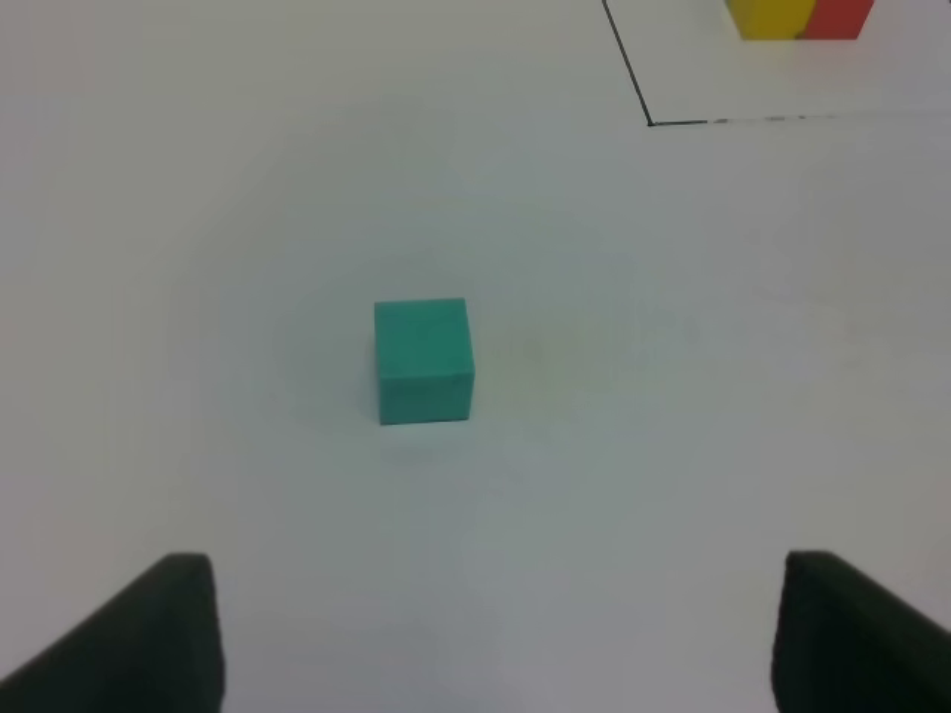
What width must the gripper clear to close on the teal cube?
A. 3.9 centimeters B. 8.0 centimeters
A. 3.9 centimeters
